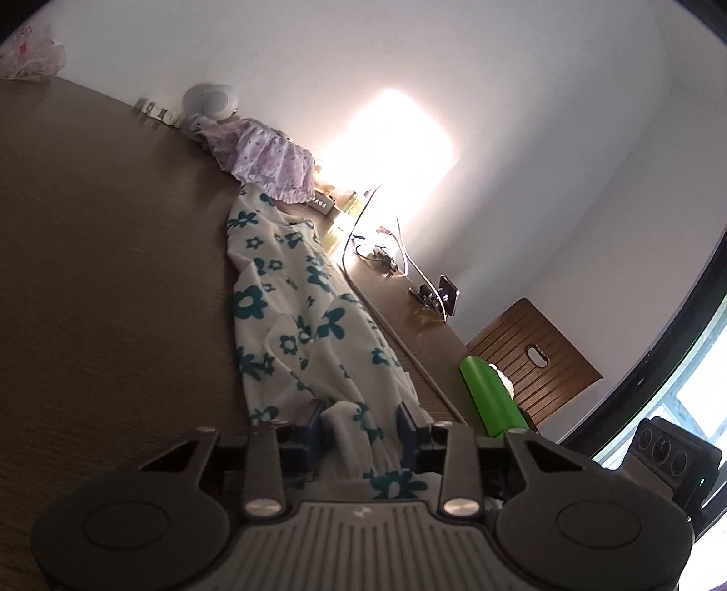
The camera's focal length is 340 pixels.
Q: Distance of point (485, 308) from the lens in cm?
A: 137
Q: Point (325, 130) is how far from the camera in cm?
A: 73
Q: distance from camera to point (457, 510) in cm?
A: 6
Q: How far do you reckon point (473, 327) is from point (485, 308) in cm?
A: 10
